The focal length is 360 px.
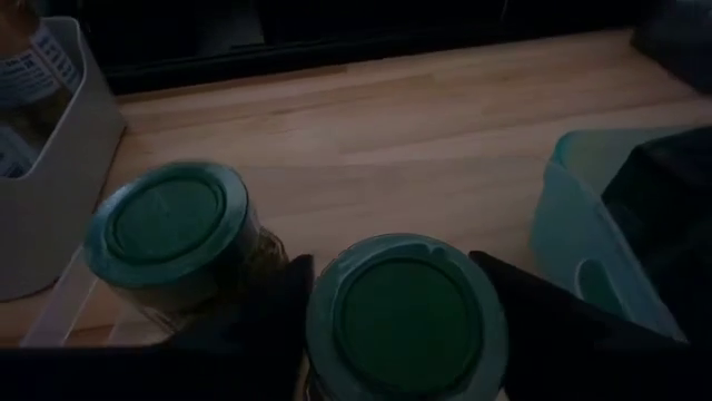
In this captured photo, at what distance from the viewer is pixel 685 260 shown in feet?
0.430

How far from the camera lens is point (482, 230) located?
23.5 centimetres

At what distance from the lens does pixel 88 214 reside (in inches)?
9.56

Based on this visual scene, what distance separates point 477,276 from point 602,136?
144mm

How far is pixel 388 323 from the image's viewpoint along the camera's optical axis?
3.06 inches

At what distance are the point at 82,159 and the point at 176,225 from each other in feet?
0.646

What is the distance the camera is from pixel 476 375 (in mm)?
72

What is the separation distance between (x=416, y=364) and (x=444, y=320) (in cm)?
1.1

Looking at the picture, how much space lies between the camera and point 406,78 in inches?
13.73

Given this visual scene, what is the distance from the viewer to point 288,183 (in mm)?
267

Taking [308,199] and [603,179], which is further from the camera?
[308,199]

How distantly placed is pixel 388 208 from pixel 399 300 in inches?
6.68

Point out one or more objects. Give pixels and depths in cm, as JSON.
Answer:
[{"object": "green-lidded jar", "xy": [403, 318], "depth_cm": 7.8}]

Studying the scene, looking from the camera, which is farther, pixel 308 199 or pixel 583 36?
pixel 583 36

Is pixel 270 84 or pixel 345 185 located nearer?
pixel 345 185

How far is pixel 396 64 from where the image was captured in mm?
365

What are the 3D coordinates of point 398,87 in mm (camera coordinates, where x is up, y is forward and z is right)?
(110, 340, 38)

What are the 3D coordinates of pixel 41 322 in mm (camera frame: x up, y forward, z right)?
(-66, 199, -177)
